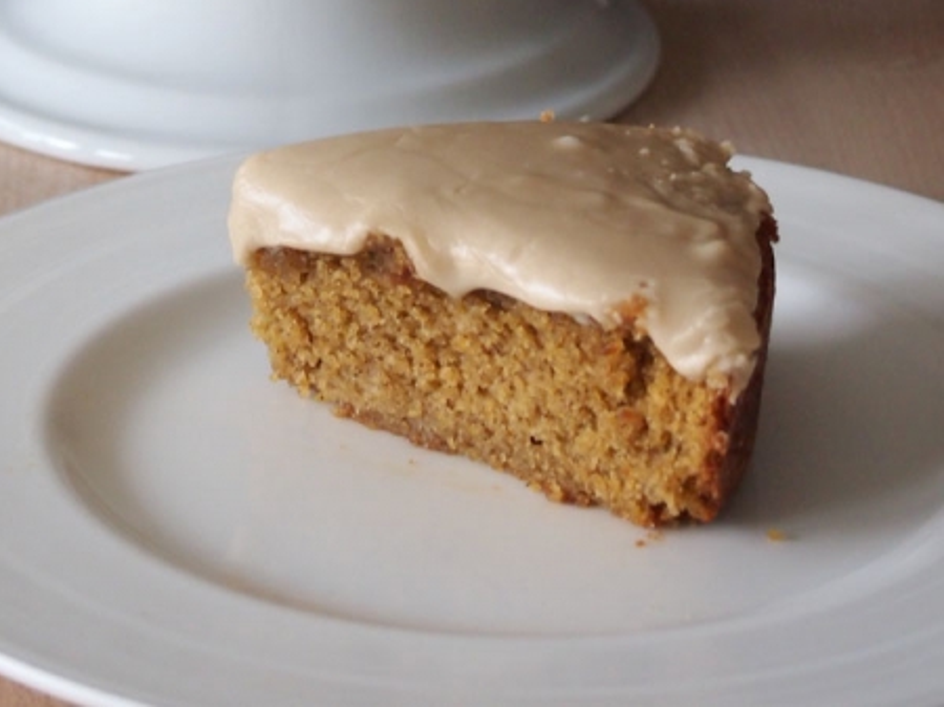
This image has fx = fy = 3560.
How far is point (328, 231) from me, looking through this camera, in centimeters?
60.9 cm.
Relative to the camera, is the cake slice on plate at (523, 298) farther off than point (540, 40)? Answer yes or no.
No.
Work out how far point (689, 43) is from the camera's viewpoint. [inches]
31.0 in.
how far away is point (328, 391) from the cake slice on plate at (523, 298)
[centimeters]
4.9 cm.
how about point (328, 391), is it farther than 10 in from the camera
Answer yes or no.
Yes.
